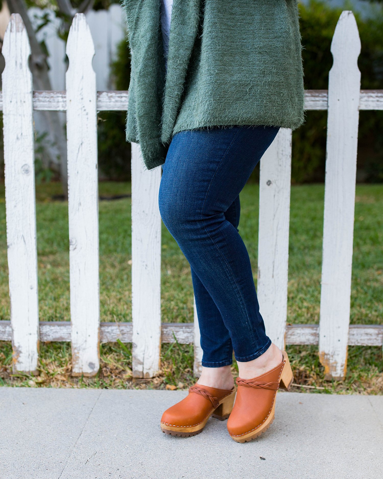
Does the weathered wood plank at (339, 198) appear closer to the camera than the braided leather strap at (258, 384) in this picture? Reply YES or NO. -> NO
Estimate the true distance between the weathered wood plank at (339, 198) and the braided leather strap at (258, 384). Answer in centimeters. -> Close to 55.7 cm.
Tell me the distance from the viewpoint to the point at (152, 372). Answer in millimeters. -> 1857 mm or so.
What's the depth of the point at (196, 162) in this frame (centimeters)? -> Maybe 138.4 cm.
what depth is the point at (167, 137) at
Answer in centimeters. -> It's about 145.2 cm away.
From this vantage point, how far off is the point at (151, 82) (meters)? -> About 1.446 m.
